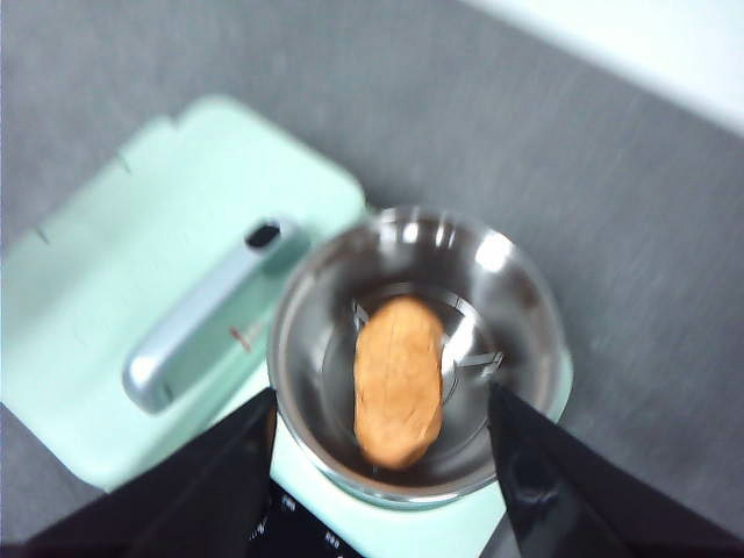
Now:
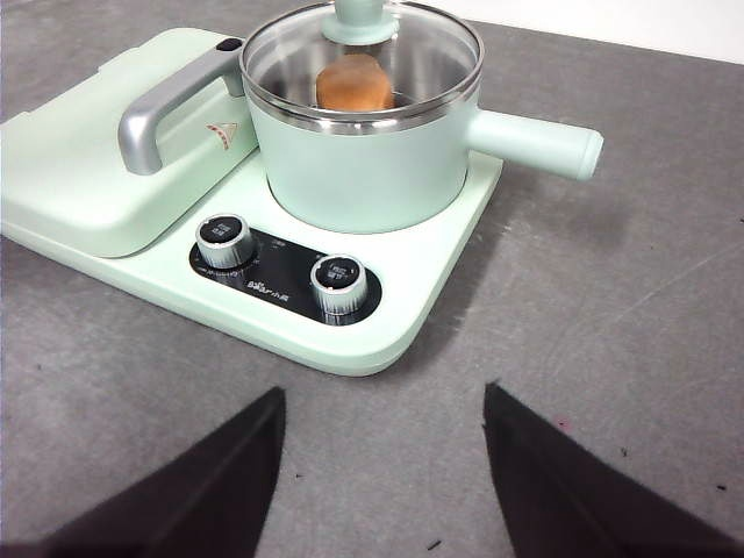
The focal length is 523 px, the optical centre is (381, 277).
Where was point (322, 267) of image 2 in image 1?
out of view
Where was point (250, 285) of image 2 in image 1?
out of view
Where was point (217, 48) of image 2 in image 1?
[247, 241]
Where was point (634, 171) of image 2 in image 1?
[724, 389]
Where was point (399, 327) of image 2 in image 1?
out of view
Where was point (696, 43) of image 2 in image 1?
out of view
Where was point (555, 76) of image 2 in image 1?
[670, 194]
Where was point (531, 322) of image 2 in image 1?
out of view
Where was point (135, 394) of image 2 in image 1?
out of view
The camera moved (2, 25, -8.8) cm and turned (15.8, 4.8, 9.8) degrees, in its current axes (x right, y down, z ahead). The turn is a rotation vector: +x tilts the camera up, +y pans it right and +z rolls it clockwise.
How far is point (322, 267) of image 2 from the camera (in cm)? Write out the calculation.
Same point in image 1: out of view, so can't triangulate
Depth by eye ~ 31.4 cm
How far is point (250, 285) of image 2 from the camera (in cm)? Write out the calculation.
Same point in image 1: out of view, so can't triangulate
Depth by eye ~ 33.0 cm
